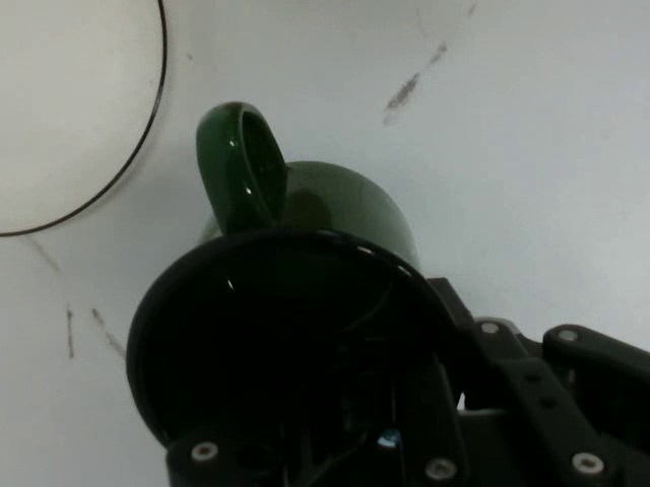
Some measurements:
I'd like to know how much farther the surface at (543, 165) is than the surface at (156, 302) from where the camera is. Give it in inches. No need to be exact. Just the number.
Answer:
4
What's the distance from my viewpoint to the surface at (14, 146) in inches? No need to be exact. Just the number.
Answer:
12
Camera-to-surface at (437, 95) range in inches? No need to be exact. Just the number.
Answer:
11
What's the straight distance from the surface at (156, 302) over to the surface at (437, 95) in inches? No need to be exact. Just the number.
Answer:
7
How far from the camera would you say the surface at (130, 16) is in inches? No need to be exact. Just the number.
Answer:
12
